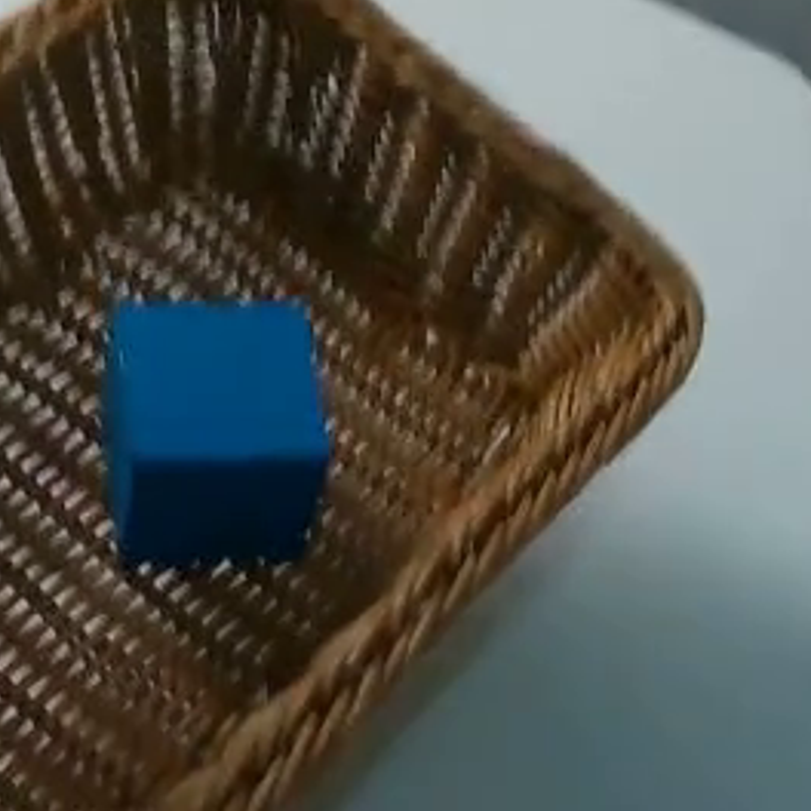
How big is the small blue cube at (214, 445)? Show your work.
Actual size ≈ 6.8 cm
Opposite edges: (212, 306), (217, 561)
Size in pixels = √((217 − 212)² + (561 − 306)²) = 255 px
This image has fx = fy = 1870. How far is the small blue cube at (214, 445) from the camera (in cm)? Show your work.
Depth = focal length × actual size ÷ size in pixels = 1870 × 6.8 ÷ 255 = 49.9 cm
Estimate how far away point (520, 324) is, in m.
0.54
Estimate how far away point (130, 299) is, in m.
0.55
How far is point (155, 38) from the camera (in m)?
0.53
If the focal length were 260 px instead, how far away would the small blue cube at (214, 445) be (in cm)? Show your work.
Depth = focal length × actual size ÷ size in pixels = 260 × 6.8 ÷ 255 = 6.9 cm
